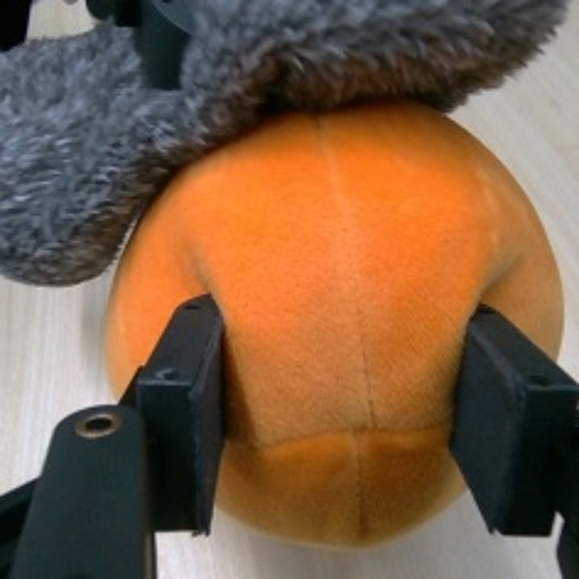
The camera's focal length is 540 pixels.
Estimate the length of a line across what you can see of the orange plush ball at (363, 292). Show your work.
Actual size ≈ 6.9 cm
Endpoints: (228, 422), (499, 163)
Size in pixels = √((499 − 228)² + (422 − 163)²) = 375 px
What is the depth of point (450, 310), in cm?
8.5
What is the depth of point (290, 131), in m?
0.094
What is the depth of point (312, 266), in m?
0.084
